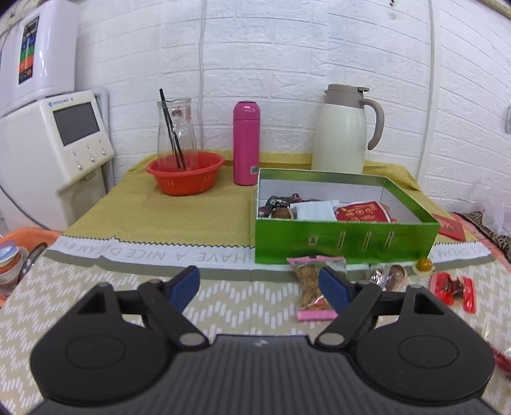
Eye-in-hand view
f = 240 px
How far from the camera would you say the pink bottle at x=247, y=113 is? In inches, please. 19.7 inches
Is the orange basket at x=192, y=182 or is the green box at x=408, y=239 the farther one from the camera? the orange basket
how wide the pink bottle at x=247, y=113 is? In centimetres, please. 6.1 centimetres
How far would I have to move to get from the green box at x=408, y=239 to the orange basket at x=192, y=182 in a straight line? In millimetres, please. 417 millimetres
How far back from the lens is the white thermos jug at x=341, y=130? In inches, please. 19.3 inches
